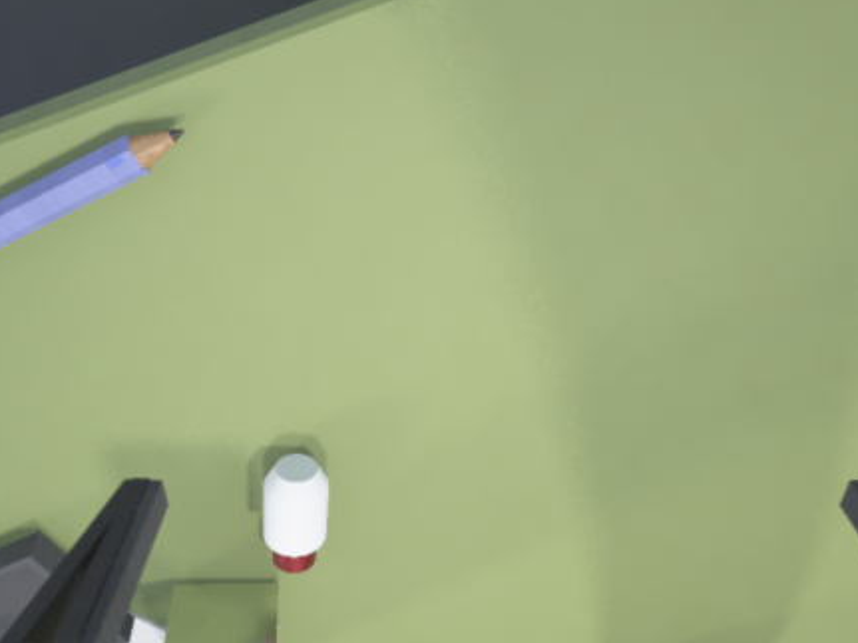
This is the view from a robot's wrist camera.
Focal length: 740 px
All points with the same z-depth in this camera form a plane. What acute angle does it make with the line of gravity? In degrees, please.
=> 58°
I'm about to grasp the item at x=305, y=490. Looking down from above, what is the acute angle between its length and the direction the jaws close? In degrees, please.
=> 83°
